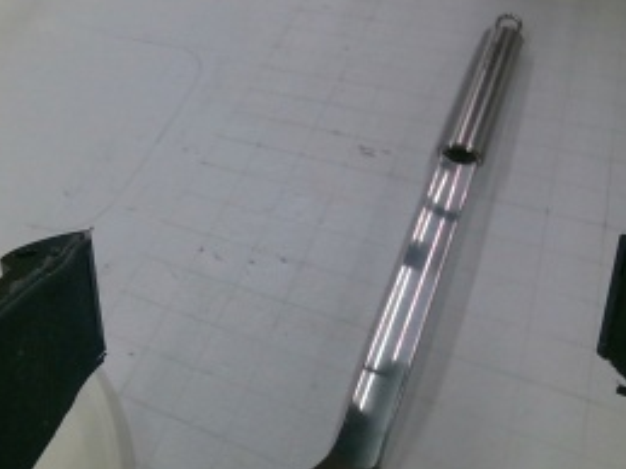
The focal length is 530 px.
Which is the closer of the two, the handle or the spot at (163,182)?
The handle
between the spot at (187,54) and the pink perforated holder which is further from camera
Can't see any pink perforated holder
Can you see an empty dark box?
No
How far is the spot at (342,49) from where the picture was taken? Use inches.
12.4 inches
